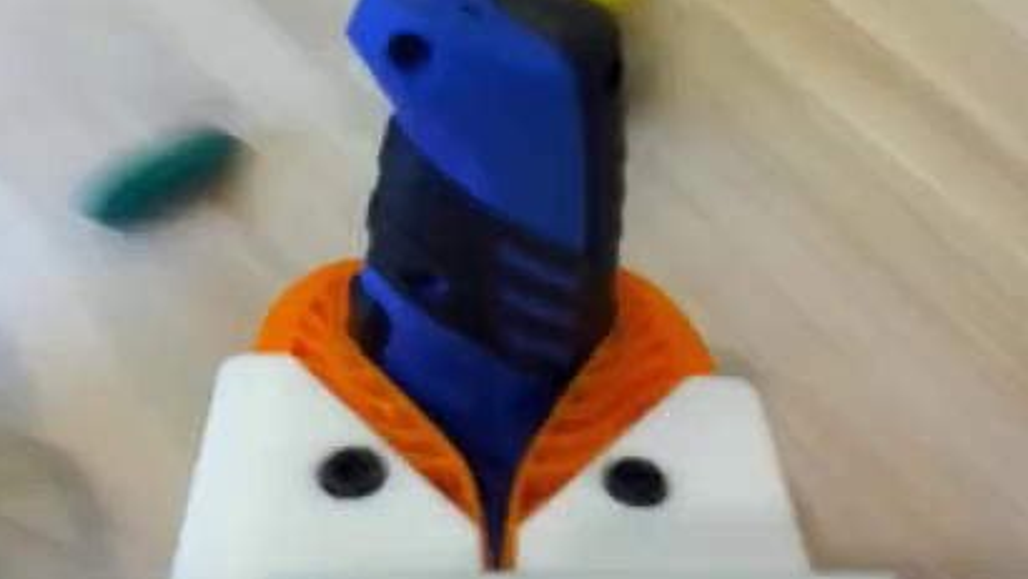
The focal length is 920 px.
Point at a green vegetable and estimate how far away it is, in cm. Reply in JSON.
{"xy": [171, 171], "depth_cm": 50.8}
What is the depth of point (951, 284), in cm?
43.9
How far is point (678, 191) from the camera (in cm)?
47.9
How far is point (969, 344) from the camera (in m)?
0.429
